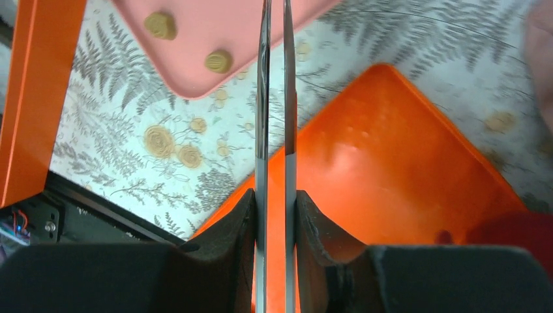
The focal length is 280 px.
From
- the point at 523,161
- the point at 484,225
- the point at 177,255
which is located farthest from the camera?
the point at 523,161

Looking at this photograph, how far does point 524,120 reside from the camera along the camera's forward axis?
23.7cm

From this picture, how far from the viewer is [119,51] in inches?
11.86

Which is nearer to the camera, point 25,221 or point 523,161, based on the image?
point 523,161

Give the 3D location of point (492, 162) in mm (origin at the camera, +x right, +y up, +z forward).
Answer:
(193, -3, 252)

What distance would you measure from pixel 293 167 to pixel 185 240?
0.288m

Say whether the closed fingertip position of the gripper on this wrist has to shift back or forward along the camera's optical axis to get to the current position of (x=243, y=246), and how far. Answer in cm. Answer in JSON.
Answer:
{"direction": "back", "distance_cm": 7.5}

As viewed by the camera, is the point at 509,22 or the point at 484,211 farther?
the point at 484,211

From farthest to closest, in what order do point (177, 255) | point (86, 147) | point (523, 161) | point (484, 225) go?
point (86, 147) > point (523, 161) > point (484, 225) > point (177, 255)

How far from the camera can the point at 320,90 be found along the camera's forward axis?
0.267m

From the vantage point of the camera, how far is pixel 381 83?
25.1 cm

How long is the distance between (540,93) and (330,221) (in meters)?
0.237

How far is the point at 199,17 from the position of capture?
0.269 m

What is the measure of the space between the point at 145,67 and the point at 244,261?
0.945 ft

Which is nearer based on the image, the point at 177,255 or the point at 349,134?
the point at 177,255

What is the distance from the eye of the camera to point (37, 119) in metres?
0.319

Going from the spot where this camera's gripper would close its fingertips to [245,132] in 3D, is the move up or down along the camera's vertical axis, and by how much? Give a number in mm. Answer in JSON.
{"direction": "up", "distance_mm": 48}

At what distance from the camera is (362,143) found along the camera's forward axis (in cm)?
27.2

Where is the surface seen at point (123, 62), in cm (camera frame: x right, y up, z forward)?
(-16.9, 10.6, 30.4)

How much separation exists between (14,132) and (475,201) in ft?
1.572

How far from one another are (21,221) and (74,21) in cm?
30.9

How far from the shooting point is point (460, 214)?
271 mm

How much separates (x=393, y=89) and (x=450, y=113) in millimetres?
55

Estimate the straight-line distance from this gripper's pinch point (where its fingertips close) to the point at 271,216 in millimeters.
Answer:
172

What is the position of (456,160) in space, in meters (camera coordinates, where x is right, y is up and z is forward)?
(0.163, 0.000, 0.257)

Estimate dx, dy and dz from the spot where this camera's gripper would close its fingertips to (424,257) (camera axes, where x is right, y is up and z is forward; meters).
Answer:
(0.018, 0.007, -0.117)

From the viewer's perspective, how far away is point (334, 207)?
0.976 feet
